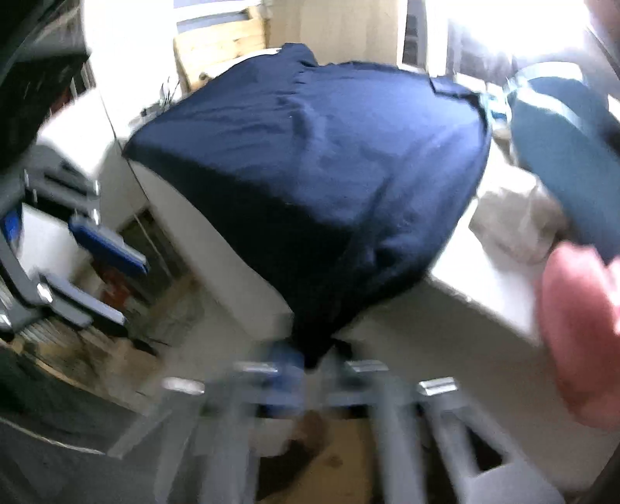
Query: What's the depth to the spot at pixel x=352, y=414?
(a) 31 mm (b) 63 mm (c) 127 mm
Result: (b)
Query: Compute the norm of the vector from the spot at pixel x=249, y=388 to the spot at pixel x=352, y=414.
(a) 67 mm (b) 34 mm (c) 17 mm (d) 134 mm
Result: (b)
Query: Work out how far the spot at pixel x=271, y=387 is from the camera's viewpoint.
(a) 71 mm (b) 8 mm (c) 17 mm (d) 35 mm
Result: (a)
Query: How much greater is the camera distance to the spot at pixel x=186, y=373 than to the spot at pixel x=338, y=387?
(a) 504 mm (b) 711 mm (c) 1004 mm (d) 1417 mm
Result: (b)
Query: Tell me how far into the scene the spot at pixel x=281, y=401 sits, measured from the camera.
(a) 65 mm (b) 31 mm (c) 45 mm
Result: (a)
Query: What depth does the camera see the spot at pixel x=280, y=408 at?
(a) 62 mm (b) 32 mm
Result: (a)
